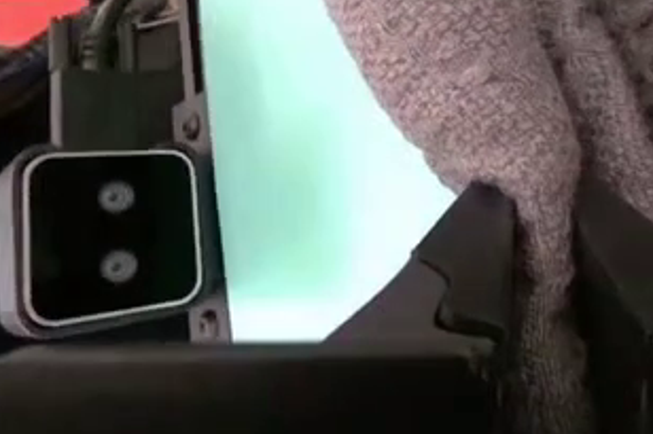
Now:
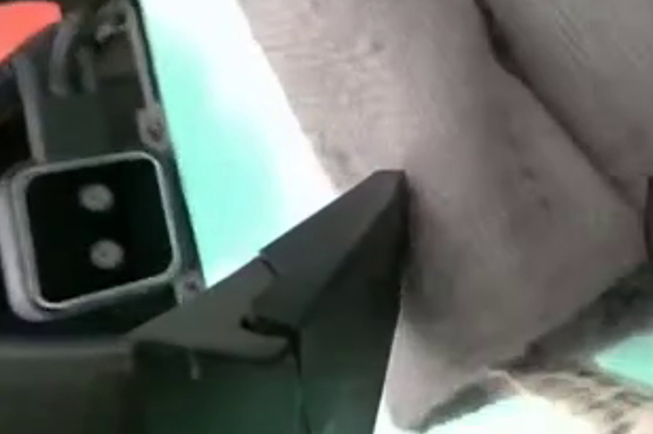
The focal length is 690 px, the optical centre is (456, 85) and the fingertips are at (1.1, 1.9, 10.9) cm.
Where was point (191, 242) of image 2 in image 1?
[218, 265]
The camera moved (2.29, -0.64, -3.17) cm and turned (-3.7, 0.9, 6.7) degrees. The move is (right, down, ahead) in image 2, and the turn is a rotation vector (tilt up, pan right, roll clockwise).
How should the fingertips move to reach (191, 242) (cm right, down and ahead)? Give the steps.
In image 1: (218, 265)
Lens distortion: small
Corrected for the turn = (218, 265) rotated by (3.7, -0.9, -6.7) degrees = (230, 246)
Disparity in x = 230 − 191 = 39 px
Pixels from centre = 230 − 456 = -226 px
Depth = (focal length × move right − pixels from centre × move ahead) ÷ disparity = (690 × 2.29 − (-226) × (-3.17)) ÷ 39 = (1580.1 − 716.42) ÷ 39 = 863.68 ÷ 39 = 22.1 cm
Right of the camera = (x − centre x) × depth ÷ focal length = (191 − 456) × 22.1 ÷ 690 = -8.5 cm
Down from the camera = (y − centre y) × depth ÷ focal length = (242 − 85) × 22.1 ÷ 690 = 5.0 cm
Offset = (right, down, depth) − fingertips = (-8.5, 5.0, 22.1) − (1.1, 1.9, 10.9) = (-9.6, 3.1, 11.2) cm
Between the fingers? no
